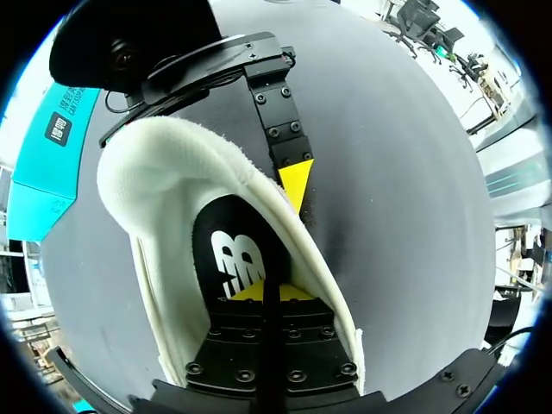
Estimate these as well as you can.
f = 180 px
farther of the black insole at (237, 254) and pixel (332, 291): the black insole at (237, 254)
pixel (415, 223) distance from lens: 5 inches
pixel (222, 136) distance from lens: 6 inches
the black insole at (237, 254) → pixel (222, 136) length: 4 inches
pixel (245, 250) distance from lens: 4 inches
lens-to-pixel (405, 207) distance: 6 inches
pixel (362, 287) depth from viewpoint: 5 inches
